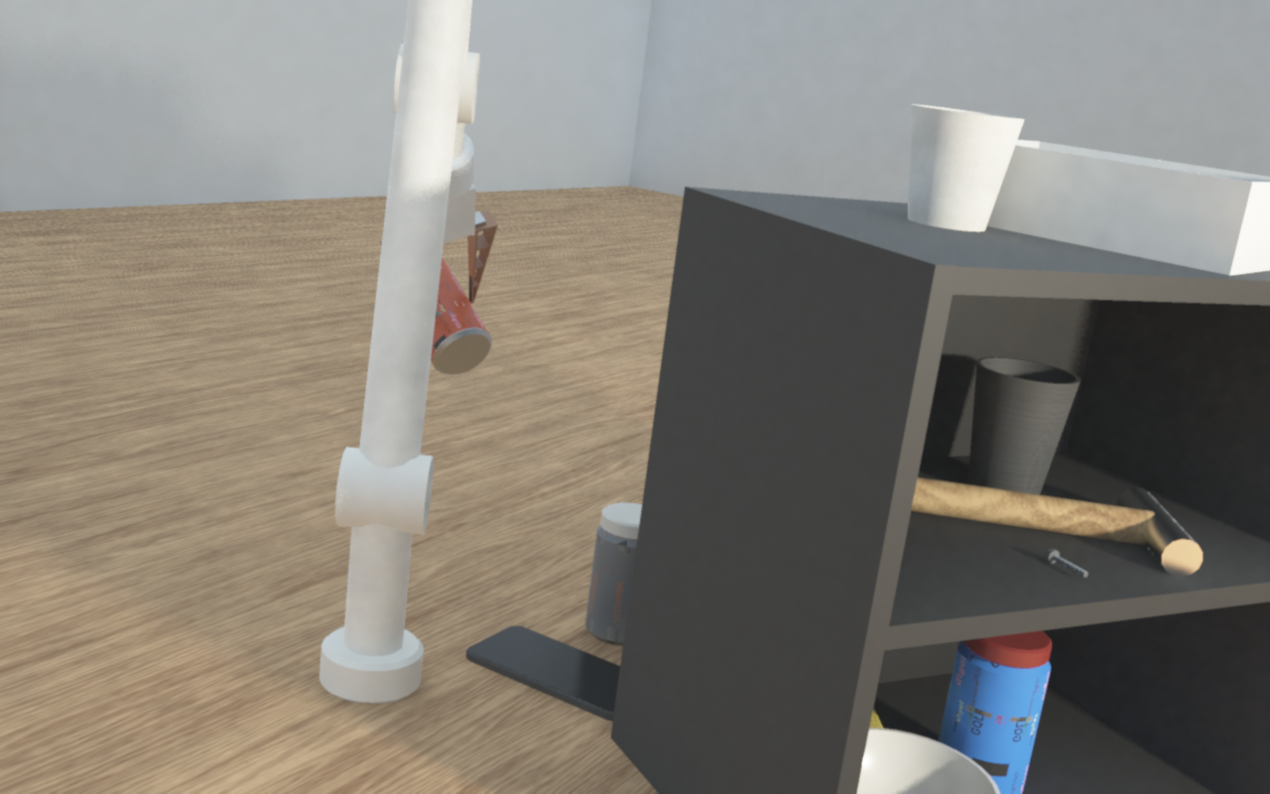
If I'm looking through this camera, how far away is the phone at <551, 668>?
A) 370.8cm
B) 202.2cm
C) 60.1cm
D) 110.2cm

D

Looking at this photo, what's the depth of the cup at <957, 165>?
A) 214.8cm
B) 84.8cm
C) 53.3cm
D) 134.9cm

B

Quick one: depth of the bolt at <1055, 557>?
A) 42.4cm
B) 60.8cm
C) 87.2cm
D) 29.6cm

C

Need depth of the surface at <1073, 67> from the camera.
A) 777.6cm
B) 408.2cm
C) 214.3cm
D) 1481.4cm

B

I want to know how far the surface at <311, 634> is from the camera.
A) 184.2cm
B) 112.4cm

B

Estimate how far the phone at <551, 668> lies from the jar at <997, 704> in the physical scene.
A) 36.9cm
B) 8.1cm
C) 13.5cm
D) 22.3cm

A

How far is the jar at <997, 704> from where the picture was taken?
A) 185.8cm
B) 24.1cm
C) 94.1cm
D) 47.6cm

C

